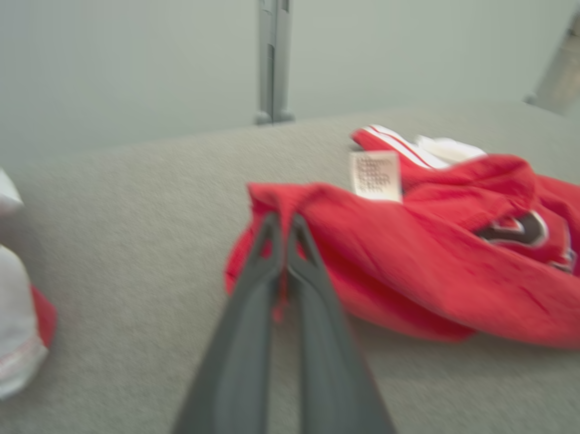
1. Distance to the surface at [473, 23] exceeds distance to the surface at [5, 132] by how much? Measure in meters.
0.290 m
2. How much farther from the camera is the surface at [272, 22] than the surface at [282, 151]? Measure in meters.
0.293 m
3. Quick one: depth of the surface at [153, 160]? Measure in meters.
0.320 m
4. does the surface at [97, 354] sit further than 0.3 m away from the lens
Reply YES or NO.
NO
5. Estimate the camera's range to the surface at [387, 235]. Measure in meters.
0.142 m
